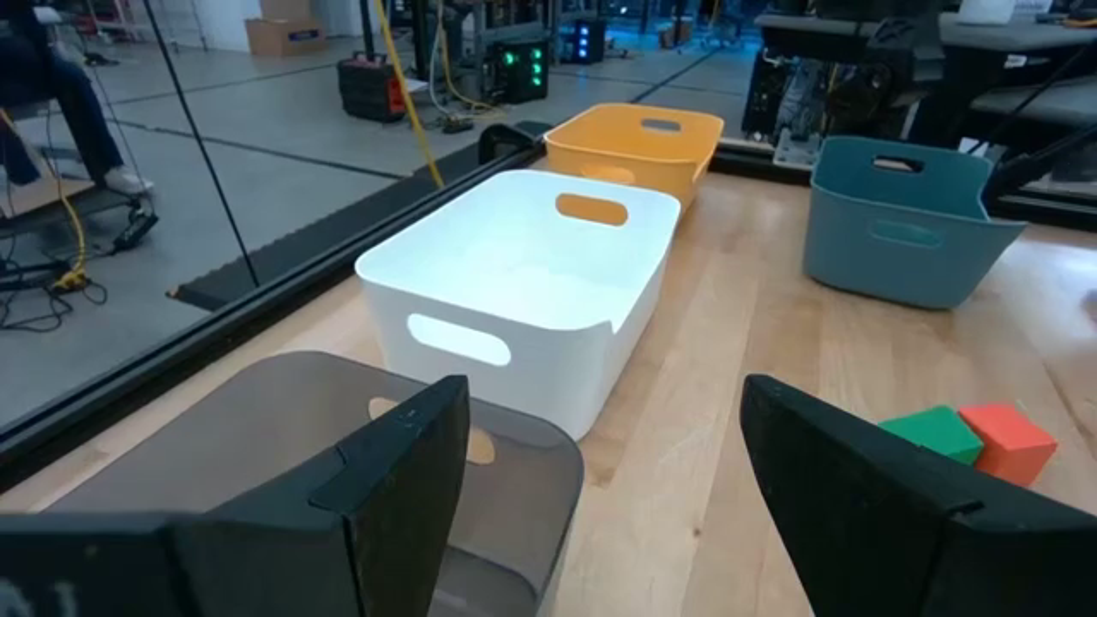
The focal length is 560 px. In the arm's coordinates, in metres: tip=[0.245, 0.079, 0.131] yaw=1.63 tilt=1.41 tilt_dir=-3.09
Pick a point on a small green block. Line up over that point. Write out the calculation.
Small green block: pixel (935, 429)
Going straight down, the gripper lands: below the image
Error right in the image ≈ 0.187 m
Error up in the image ≈ 0.129 m
Image right, in the arm's axes = (cos(yaw), sin(yaw)) = (cos(1.63), sin(1.63)) = (-0.059, 0.998)
Image up, in the arm's axes = (-sin(yaw), cos(yaw)) = (-0.998, -0.059)
Move = error right × image right + error up × image up = 0.187 × (-0.059, 0.998) + 0.129 × (-0.998, -0.059) = (-0.140, 0.179) m
Target = tip + move = (0.245, 0.079) + (-0.140, 0.179) = (0.105, 0.258) m
Length of the move = √((-0.140)² + 0.179²) = 0.227 m
Lined up before moving (within 0.02 m)? 0.227 ≥ 0.02, so no
